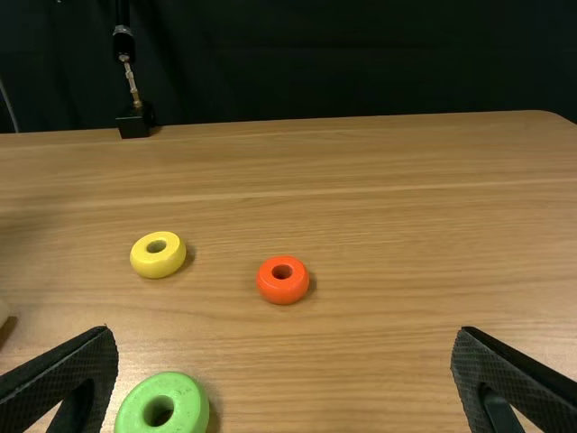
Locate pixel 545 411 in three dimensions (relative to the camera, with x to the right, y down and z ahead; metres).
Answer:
(0.046, 0.034, 0.061)

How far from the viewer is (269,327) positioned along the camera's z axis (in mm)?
268

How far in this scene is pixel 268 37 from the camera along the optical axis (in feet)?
1.97

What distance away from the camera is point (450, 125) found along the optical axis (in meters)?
0.56

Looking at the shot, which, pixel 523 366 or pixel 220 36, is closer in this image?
pixel 523 366

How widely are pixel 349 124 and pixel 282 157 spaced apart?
0.500 ft

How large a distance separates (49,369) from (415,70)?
26.97 inches

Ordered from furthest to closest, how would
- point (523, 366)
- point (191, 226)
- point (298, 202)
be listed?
point (298, 202), point (191, 226), point (523, 366)

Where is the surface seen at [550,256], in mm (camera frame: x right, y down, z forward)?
(245, 35, 317)

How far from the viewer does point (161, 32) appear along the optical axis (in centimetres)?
60.4

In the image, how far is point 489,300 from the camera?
280mm

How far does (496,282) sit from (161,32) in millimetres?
626

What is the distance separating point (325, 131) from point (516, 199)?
11.12 inches

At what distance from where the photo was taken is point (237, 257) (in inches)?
13.05

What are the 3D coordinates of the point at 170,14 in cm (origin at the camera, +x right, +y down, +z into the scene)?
(-19.0, -34.5, 58.8)

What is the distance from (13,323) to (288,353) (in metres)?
0.22

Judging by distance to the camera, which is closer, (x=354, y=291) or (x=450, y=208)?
(x=354, y=291)

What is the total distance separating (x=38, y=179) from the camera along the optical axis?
469mm

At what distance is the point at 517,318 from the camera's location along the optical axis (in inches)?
10.42

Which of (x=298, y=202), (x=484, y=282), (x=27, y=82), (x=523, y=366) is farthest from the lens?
(x=27, y=82)

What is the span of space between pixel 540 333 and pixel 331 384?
0.530 feet

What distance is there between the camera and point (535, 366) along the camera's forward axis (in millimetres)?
68

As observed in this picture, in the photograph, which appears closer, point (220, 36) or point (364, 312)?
point (364, 312)
